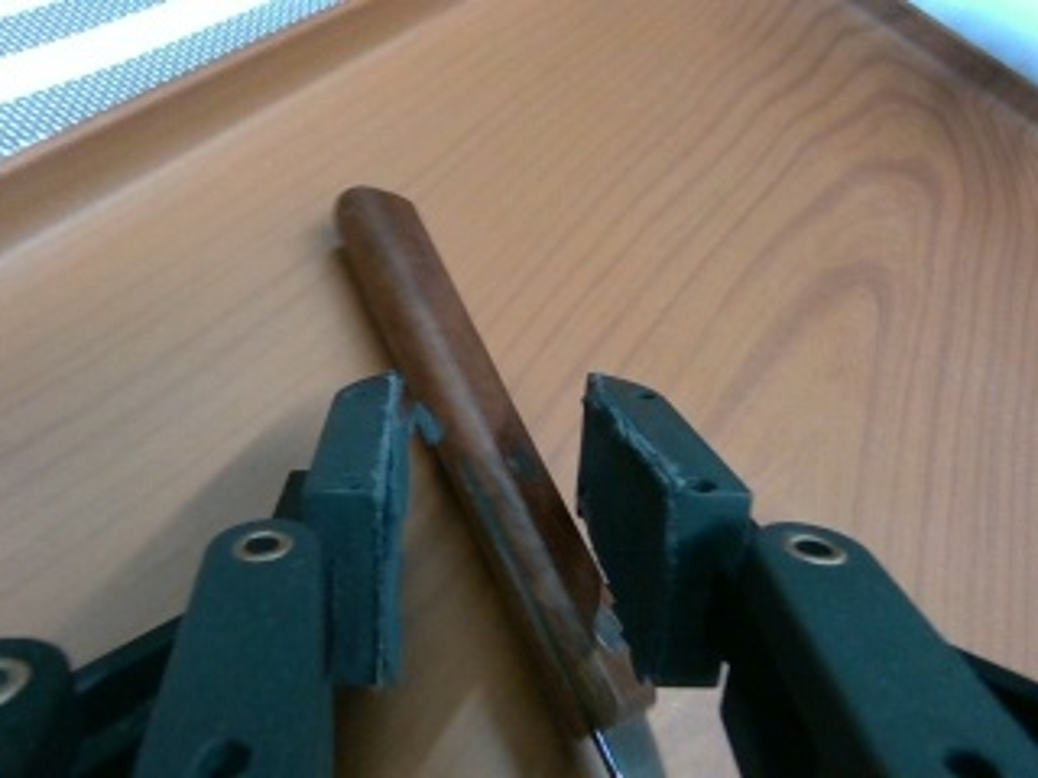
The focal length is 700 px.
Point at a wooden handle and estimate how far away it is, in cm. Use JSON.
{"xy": [530, 539], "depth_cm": 9.1}
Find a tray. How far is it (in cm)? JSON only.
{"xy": [773, 215], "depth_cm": 18.8}
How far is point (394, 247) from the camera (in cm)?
11.2
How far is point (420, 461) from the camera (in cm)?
10.1
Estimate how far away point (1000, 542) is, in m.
0.149
